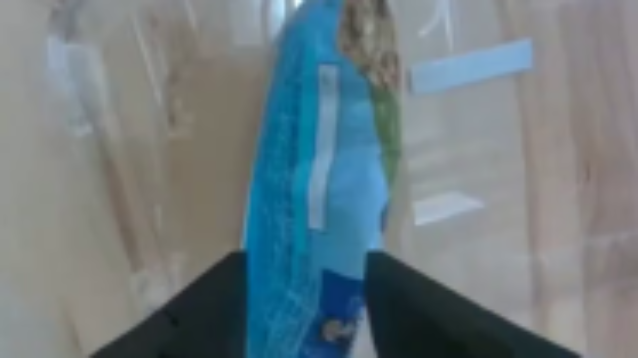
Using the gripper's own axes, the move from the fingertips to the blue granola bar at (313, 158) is 0.00m to the right, 0.02m up and 0.02m forward.
